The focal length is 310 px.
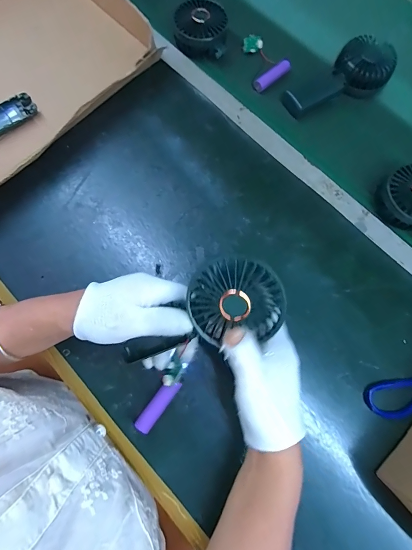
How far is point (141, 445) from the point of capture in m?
0.367

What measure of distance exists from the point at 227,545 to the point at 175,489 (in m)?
0.091

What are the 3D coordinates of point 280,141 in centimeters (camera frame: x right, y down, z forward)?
(11.3, -20.3, 46.1)

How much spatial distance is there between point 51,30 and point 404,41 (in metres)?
0.645

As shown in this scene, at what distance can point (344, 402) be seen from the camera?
381mm

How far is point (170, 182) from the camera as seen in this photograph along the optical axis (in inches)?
17.02

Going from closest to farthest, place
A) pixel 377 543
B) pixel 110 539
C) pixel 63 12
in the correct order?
1. pixel 110 539
2. pixel 377 543
3. pixel 63 12

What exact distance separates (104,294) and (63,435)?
123 mm

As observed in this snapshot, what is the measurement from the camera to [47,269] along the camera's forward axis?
40.2 centimetres

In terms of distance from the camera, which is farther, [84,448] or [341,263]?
[341,263]

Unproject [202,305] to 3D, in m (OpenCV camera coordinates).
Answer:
(-0.003, 0.030, 0.322)

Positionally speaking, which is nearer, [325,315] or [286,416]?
[286,416]

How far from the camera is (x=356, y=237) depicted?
422 millimetres

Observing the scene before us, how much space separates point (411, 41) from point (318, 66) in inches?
7.37

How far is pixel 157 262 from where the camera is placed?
410 millimetres

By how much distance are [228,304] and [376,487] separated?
278 millimetres

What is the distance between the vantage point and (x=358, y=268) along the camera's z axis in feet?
1.350

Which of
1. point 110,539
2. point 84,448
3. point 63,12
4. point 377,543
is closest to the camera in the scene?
point 110,539

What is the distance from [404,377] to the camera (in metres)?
0.386

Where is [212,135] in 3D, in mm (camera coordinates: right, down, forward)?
(9, -203, 438)

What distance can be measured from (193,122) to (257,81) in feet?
0.412

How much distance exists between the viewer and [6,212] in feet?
1.362

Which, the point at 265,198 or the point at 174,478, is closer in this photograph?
the point at 174,478
